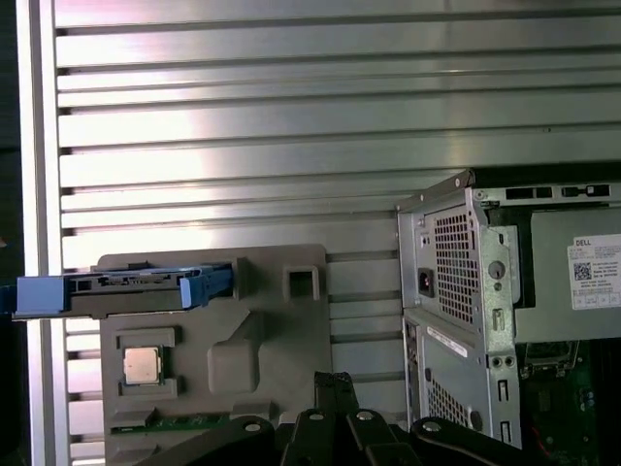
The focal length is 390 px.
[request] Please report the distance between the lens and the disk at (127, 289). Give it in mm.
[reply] 217 millimeters
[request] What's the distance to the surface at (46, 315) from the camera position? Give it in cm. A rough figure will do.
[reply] 21 centimeters
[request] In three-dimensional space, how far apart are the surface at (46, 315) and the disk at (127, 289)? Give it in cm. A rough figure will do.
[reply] 5 centimeters
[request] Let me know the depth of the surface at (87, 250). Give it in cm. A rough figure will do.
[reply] 37 centimeters
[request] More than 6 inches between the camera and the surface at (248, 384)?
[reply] yep
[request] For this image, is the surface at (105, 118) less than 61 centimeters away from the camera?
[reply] yep
